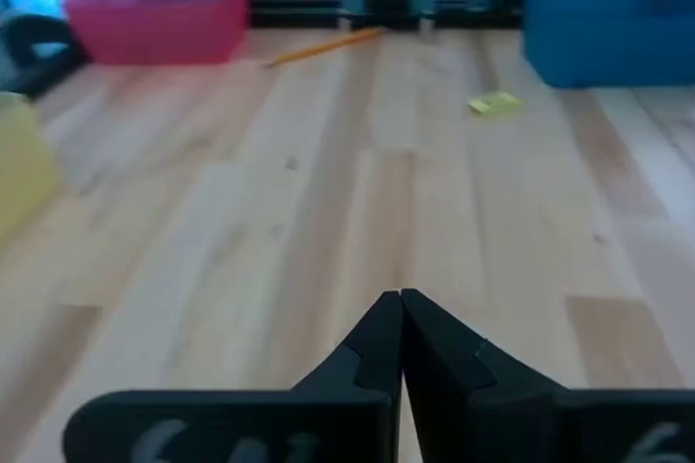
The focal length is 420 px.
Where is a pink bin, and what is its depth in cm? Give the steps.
Position in the image: (142, 32)
Edge pixels: (76, 32), (242, 32)
Span in the image = 242 - 76 = 166 px
Physical span ~ 18.5 cm
Depth = focal length * physical span / span in the image = 420 * 18.5 / 166 = 46.8 cm
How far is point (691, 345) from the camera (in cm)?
21.4
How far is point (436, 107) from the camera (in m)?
0.402
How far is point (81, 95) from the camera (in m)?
0.443
